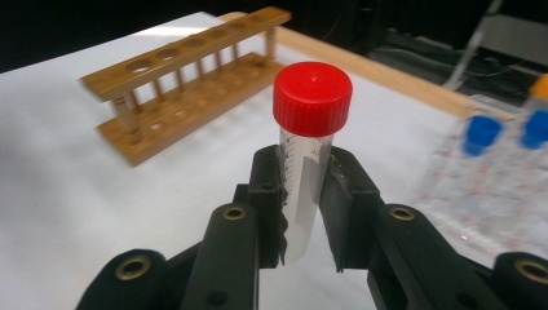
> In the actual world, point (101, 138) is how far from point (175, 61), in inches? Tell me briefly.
About 5.1 inches apart.
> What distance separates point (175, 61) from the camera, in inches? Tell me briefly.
Around 10.0 inches.
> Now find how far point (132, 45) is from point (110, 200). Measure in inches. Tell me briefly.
Looks like 12.5 inches.
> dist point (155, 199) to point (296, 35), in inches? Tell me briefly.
The distance is about 17.1 inches.
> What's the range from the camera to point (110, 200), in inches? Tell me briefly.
9.8 inches.
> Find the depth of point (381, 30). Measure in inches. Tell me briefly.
The depth is 67.5 inches.
